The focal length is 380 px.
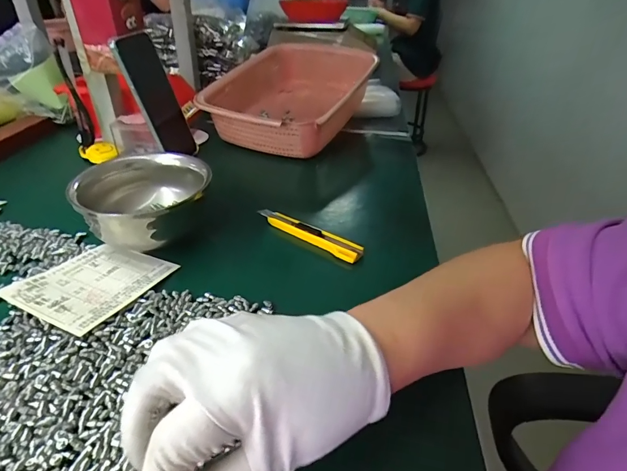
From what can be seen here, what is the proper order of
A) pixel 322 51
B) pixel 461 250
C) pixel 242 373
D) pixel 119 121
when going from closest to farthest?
pixel 242 373 → pixel 119 121 → pixel 322 51 → pixel 461 250

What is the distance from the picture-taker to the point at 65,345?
0.280m

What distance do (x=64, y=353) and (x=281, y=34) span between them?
1.022 m

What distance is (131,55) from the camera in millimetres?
454

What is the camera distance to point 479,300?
0.855 feet

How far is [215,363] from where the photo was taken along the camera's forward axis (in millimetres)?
166

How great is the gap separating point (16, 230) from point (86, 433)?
0.265 metres

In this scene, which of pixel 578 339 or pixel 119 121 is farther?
pixel 119 121

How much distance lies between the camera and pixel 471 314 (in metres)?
0.251

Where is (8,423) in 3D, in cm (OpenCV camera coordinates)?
(-18.4, 11.3, 23.2)

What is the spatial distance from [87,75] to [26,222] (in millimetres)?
283

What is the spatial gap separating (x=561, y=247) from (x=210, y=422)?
267 millimetres

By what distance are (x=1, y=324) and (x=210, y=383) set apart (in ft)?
0.803

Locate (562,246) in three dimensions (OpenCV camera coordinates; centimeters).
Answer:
(18.3, 0.8, 28.3)

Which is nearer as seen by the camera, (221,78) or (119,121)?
(119,121)

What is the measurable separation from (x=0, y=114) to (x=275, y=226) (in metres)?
0.514

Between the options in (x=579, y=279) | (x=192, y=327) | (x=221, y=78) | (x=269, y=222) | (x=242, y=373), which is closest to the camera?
(x=242, y=373)

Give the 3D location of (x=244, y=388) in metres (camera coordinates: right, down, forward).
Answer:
(-0.029, 0.063, 0.160)

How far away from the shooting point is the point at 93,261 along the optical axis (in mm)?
358

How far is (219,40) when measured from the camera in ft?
2.441

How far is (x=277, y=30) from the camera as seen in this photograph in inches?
41.93

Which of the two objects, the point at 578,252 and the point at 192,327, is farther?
the point at 578,252

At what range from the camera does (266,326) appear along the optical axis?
0.188m
